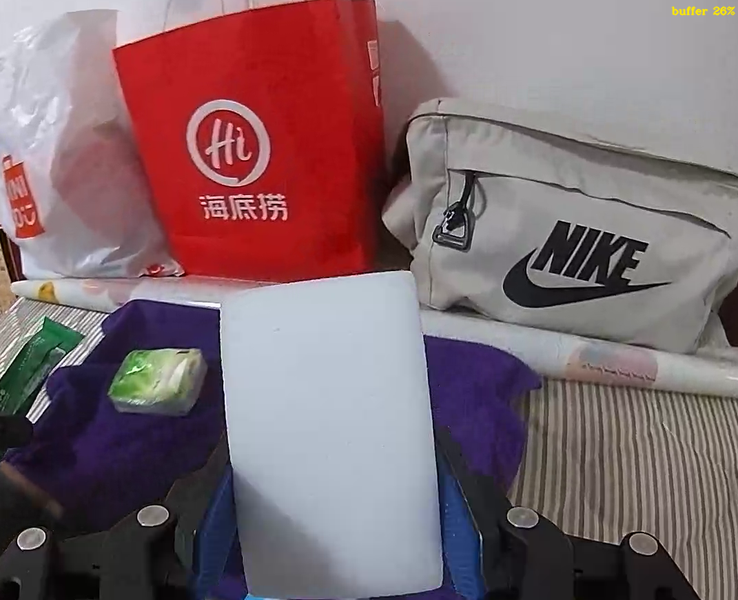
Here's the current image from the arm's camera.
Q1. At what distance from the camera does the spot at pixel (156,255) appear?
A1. 45.2 cm.

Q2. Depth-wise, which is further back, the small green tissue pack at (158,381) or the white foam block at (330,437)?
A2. The small green tissue pack.

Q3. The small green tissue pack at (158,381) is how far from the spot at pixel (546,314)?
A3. 31.4 cm.

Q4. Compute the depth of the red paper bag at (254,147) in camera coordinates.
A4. 34.3 cm.

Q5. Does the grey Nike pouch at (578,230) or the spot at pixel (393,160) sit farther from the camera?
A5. The spot at pixel (393,160).

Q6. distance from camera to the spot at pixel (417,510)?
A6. 9.4 cm.

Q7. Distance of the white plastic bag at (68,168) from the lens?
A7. 34.4 cm.

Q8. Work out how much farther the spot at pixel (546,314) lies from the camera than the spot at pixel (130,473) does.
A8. 6.4 cm.

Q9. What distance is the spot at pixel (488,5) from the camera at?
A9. 32.6 cm.

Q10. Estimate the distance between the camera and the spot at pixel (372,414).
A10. 10.1 cm.

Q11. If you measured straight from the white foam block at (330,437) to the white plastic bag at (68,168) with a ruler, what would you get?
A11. 42.4 cm.

